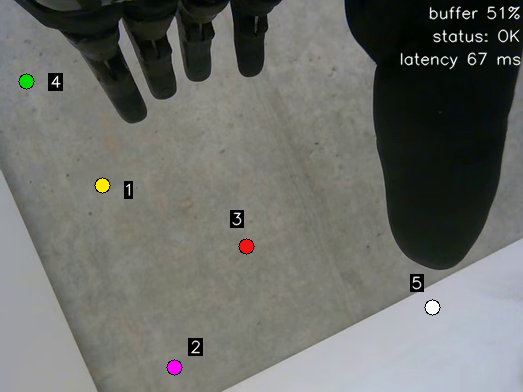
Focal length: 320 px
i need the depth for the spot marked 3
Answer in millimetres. Approx. 719 mm.
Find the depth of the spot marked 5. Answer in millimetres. Approx. 697 mm.
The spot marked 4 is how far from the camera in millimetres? Approx. 657 mm.
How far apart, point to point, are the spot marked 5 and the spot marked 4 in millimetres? Approx. 987 mm.
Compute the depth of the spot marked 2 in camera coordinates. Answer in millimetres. Approx. 689 mm.
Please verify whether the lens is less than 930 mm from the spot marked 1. Yep.
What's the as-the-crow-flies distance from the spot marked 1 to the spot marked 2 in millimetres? Approx. 420 mm.
